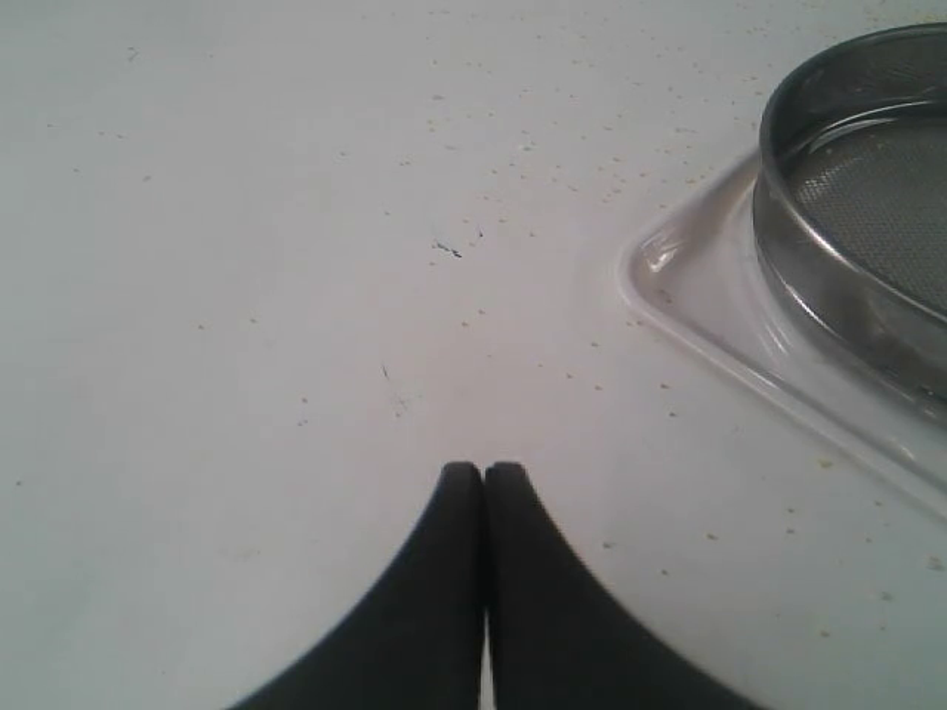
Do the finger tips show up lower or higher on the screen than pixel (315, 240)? lower
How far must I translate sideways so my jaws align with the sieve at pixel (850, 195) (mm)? right by 163 mm
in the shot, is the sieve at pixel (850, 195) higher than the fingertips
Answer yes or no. yes
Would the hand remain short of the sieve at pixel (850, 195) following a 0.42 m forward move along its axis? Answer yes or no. no
